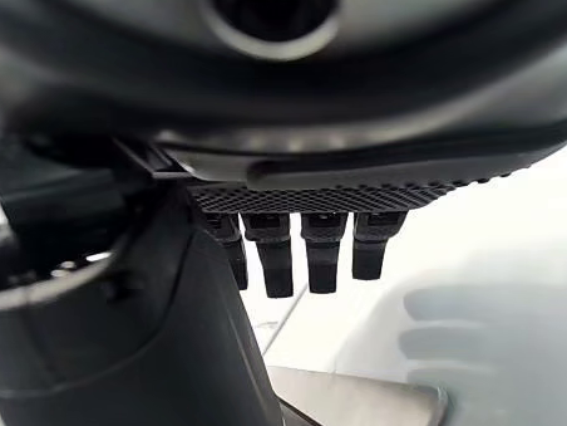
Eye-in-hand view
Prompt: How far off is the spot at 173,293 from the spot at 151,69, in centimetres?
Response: It comes to 3.1 cm.

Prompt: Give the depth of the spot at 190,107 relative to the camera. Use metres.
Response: 0.054 m from the camera.

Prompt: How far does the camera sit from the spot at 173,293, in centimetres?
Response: Looks like 5.6 cm.

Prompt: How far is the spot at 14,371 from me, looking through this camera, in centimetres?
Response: Close to 4.8 cm.

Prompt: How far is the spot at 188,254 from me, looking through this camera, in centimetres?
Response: It's roughly 6.2 cm from the lens.

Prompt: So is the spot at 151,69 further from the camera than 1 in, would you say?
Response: Yes

